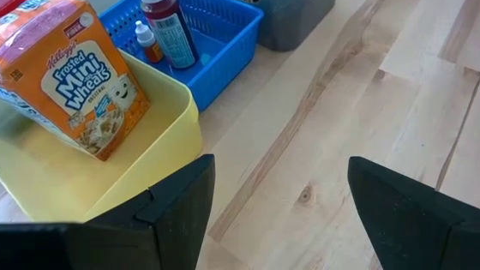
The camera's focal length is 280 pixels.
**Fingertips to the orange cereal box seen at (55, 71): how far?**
17.0 centimetres

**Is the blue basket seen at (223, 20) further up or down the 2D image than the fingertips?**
up

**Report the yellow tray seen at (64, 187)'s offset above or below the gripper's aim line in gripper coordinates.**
down 8.6 centimetres

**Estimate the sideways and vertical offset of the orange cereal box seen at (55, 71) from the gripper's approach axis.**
left 14.5 centimetres, up 2.2 centimetres

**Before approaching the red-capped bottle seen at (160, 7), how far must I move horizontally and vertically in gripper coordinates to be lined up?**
left 9.7 centimetres, up 6.4 centimetres

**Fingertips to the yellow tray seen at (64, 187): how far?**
23.1 centimetres

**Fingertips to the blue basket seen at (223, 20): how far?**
23.0 centimetres

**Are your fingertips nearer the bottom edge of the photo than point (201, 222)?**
no

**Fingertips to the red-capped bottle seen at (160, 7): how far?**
20.5 centimetres

